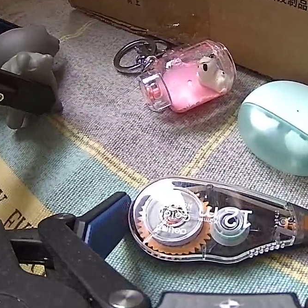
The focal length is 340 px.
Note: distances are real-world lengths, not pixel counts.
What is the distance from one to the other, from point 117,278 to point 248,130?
0.121 metres

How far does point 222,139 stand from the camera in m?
0.184

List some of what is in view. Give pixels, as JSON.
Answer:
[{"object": "clear correction tape dispenser", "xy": [213, 226]}]

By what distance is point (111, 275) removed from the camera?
71 mm

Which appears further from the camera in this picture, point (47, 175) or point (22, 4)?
point (22, 4)

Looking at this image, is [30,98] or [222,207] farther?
[30,98]

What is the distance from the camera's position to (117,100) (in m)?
0.211

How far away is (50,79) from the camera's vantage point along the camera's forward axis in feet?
0.635

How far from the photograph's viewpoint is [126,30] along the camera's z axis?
255 millimetres

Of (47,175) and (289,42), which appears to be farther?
(47,175)

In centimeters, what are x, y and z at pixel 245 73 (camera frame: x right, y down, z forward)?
(5.7, -5.1, 20.9)

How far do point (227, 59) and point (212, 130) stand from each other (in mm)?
40

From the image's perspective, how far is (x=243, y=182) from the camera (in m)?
0.167

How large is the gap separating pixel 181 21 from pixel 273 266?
15.7cm

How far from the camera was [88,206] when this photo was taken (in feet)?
0.569

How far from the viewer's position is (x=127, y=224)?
0.140m

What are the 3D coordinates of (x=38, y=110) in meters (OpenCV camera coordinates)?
(-0.067, -0.023, 0.190)

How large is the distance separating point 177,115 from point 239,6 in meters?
0.071
